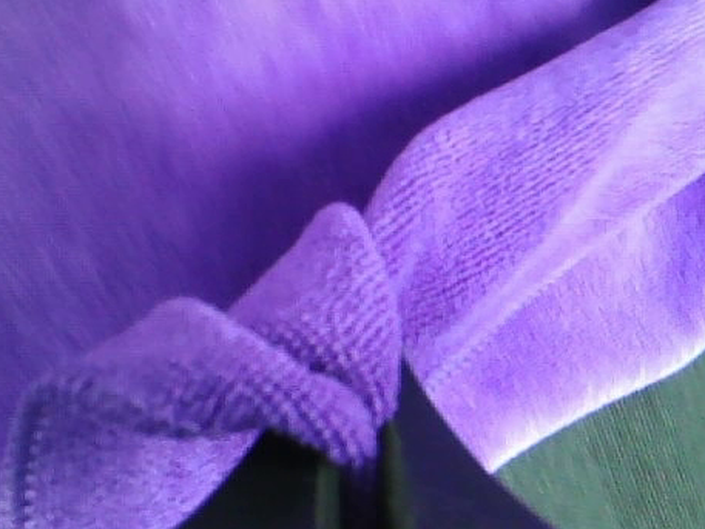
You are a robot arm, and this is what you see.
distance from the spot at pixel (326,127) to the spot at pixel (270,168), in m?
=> 0.016
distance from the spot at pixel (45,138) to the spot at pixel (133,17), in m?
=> 0.030
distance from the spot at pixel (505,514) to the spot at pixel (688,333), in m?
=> 0.155
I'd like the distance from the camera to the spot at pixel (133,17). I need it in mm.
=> 154
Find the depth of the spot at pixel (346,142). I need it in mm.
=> 175
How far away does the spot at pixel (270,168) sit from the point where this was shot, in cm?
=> 16.9
